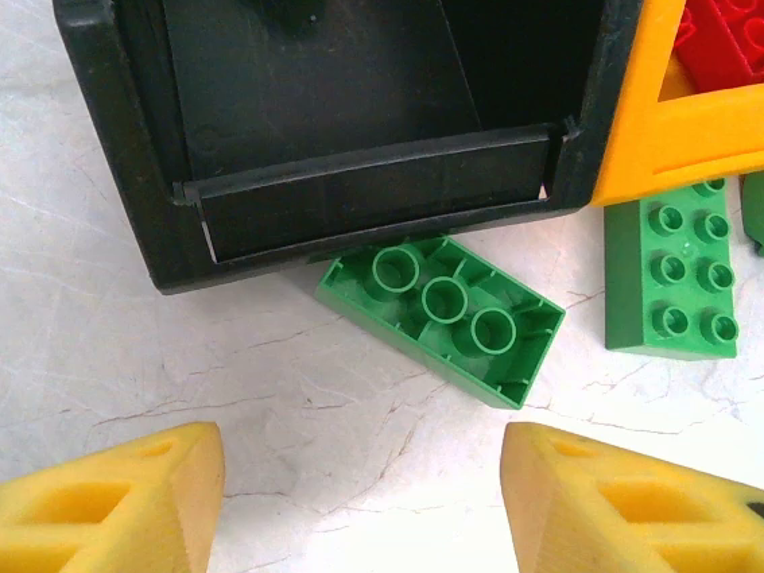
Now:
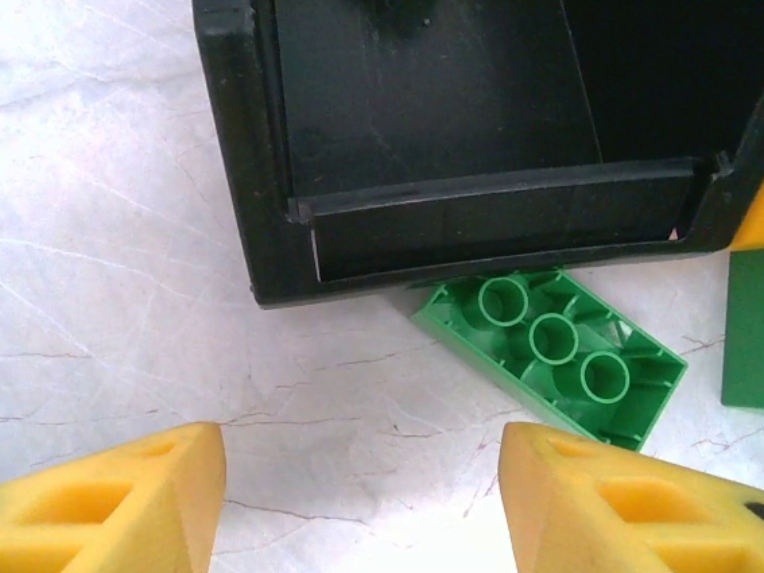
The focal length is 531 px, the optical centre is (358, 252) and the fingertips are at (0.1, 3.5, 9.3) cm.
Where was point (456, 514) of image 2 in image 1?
[372, 476]
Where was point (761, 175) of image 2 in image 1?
[605, 135]
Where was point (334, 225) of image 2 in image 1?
[224, 207]
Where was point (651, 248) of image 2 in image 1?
[522, 208]
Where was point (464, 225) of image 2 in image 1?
[347, 199]
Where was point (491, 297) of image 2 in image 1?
[387, 268]
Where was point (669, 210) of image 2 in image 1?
[533, 173]
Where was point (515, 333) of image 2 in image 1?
[413, 300]
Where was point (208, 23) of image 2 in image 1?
[67, 15]
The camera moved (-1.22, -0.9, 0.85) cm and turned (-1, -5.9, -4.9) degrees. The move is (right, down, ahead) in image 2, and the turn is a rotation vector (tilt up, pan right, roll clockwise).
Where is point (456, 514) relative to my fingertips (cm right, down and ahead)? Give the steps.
Same point in image 1: (372, 476)
Lens distortion: small
Without the rotation = (372, 476) rotated by (1, 5.9, 4.9) degrees = (408, 469)
Disparity in x = 408 - 456 = -48 px
Pixels from centre = 408 - 358 = 50 px
Depth = (focal length * move right - pixels from centre * move ahead) / disparity = (531 * (-1.22) - 50 * 0.85) / (-48) = (-647.82 - 42.5) / (-48) = -690.32 / (-48) = 14.4 cm
Right of the camera = (x - centre x) * depth / focal length = (456 - 358) * 14.4 / 531 = 2.7 cm
Down from the camera = (y - centre y) * depth / focal length = (514 - 252) * 14.4 / 531 = 7.1 cm
Offset = (right, down, depth) - fingertips = (2.7, 7.1, 14.4) - (0.1, 3.5, 9.3) = (2.6, 3.6, 5.1) cm
Would the fingertips close on that exact spot? no
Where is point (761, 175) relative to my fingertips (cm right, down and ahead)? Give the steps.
Same point in image 1: (605, 135)
Lens distortion: small
Without the rotation = (605, 135) rotated by (1, 5.9, 4.9) degrees = (687, 144)
Disparity in x = 687 - 761 = -74 px
Pixels from centre = 687 - 358 = 329 px
Depth = (focal length * move right - pixels from centre * move ahead) / disparity = (531 * (-1.22) - 329 * 0.85) / (-74) = (-647.82 - 279.65) / (-74) = -927.47 / (-74) = 12.5 cm
Right of the camera = (x - centre x) * depth / focal length = (761 - 358) * 12.5 / 531 = 9.5 cm
Down from the camera = (y - centre y) * depth / focal length = (175 - 252) * 12.5 / 531 = -1.8 cm
Offset = (right, down, depth) - fingertips = (9.5, -1.8, 12.5) - (0.1, 3.5, 9.3) = (9.4, -5.3, 3.2) cm
Would the fingertips close on that exact spot? no
